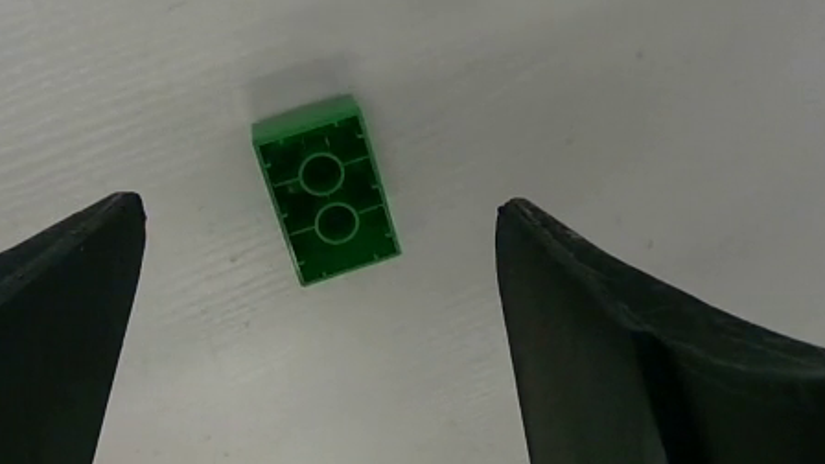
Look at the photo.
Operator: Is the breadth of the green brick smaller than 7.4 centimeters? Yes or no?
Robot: Yes.
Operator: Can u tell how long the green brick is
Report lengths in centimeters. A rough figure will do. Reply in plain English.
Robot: Taking its longest dimension, the green brick measures about 5 centimeters.
